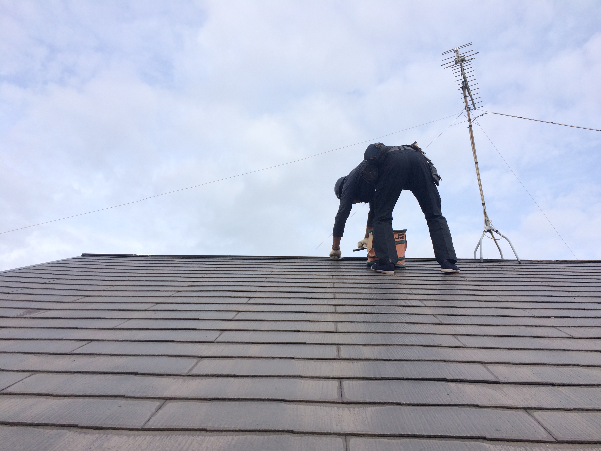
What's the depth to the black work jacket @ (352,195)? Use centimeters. 306.4 centimeters.
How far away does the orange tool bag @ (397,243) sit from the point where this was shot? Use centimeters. 287.0 centimeters.
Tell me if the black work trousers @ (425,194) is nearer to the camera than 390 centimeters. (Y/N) Y.
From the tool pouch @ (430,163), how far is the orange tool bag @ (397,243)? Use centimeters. 61.9 centimeters.
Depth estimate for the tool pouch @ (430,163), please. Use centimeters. 269.0 centimeters.
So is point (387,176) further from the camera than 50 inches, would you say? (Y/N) Y.
